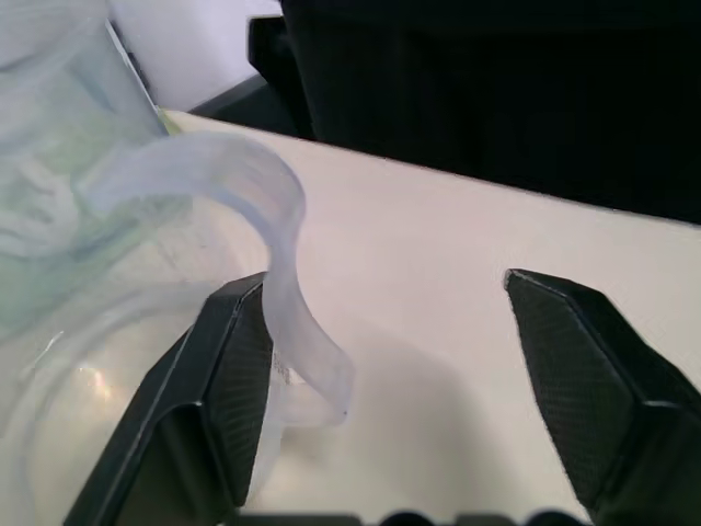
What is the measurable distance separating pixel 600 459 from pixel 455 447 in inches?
2.14

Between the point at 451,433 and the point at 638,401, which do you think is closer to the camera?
the point at 638,401

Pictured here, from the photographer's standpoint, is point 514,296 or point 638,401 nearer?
point 638,401

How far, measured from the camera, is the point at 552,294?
0.262ft

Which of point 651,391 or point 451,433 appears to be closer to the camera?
point 651,391

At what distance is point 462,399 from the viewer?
0.410 ft

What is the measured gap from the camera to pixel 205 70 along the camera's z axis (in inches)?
32.32

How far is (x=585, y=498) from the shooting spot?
70 millimetres

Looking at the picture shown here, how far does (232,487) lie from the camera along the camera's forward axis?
6.5 centimetres

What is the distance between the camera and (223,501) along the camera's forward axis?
0.215ft

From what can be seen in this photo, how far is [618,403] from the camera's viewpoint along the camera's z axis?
6.1 centimetres

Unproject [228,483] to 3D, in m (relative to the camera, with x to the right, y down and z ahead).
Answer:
(-0.018, 0.033, 0.065)

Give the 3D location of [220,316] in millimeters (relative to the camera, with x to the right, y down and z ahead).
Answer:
(-21, 8, 72)

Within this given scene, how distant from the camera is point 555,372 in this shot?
0.078m

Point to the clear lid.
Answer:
(278, 215)

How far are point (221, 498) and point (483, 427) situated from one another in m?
0.077

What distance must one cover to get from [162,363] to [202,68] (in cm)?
88.7
